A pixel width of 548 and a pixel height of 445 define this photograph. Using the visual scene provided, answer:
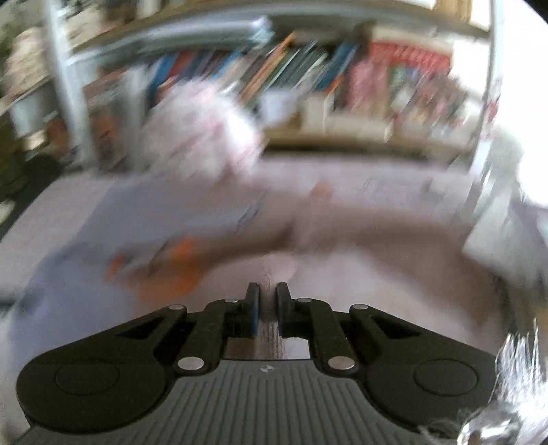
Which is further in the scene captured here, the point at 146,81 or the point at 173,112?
the point at 146,81

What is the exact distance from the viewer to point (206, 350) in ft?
0.202

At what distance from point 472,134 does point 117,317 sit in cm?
73.3

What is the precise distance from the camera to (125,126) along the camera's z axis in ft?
1.389

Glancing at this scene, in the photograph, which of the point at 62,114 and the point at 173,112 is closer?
the point at 173,112

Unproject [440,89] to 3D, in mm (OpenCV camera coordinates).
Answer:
(360, -283, 375)

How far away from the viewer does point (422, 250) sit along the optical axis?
0.900 feet

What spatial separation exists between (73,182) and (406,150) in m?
0.793

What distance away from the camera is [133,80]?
0.403 metres

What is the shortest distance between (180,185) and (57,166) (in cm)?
53.4

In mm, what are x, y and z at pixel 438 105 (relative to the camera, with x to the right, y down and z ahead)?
(362, -256, 398)

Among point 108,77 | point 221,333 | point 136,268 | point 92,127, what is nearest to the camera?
point 221,333

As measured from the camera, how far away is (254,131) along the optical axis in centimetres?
42.6

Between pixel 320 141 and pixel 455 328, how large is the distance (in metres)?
0.408

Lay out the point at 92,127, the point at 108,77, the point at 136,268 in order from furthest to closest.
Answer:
the point at 92,127, the point at 108,77, the point at 136,268

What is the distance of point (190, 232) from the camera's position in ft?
1.065

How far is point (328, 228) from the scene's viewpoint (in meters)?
0.318

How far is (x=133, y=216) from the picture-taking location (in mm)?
366

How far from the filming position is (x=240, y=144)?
0.412 meters

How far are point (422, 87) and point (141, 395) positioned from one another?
58.7 centimetres

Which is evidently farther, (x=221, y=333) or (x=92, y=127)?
(x=92, y=127)

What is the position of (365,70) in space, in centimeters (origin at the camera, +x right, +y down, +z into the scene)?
(20.3, -31.8, 41.6)

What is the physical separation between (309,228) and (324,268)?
6.3cm
